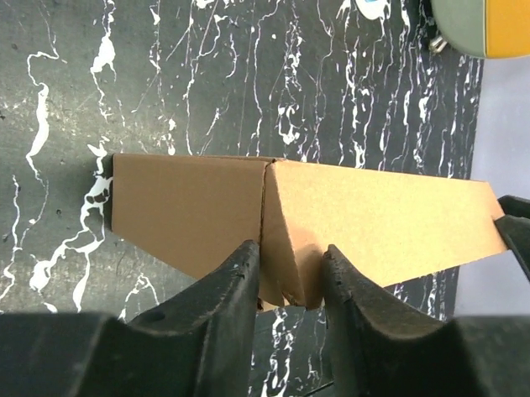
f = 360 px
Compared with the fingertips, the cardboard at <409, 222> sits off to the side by 7 centimeters to the right.
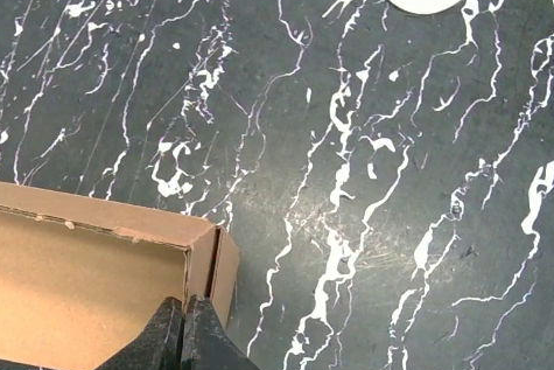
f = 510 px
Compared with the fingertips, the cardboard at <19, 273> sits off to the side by 6 centimeters to the left.
